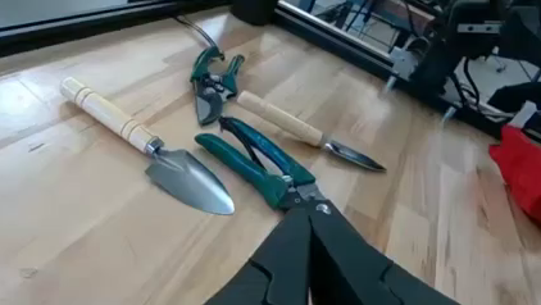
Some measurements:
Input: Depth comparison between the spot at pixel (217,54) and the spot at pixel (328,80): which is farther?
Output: the spot at pixel (328,80)
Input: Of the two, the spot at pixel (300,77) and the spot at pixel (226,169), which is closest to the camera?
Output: the spot at pixel (226,169)
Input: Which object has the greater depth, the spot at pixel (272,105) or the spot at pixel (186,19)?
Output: the spot at pixel (186,19)
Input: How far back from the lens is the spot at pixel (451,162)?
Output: 45.7 cm
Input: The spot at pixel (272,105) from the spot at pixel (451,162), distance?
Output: 22.2 cm
